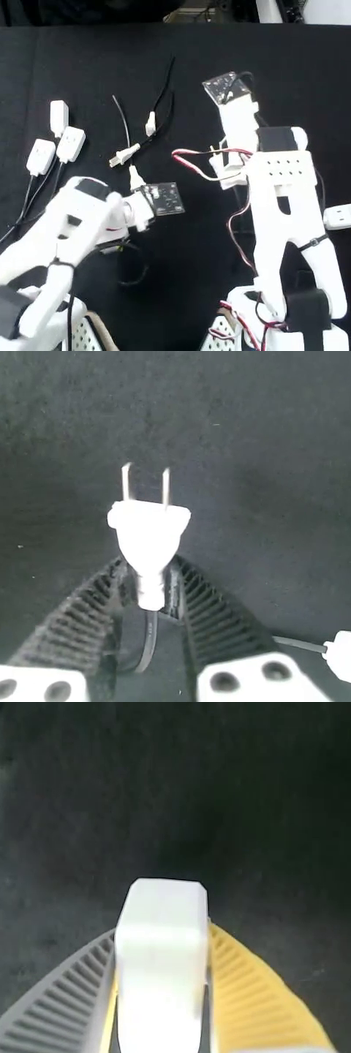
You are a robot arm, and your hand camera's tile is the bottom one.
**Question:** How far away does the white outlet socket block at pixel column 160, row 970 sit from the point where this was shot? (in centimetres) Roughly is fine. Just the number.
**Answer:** 10

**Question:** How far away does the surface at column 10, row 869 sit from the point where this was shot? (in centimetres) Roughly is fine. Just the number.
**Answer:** 13

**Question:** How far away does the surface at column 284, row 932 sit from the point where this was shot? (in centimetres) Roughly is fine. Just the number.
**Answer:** 14

